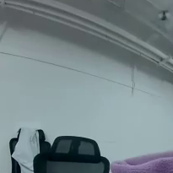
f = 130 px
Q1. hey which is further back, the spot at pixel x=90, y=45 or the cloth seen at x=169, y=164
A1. The spot at pixel x=90, y=45.

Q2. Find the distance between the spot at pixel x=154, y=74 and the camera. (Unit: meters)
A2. Around 2.72 meters.

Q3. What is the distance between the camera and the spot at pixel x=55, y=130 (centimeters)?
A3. Around 178 centimeters.

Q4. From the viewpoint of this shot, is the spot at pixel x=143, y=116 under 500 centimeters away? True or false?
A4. True.

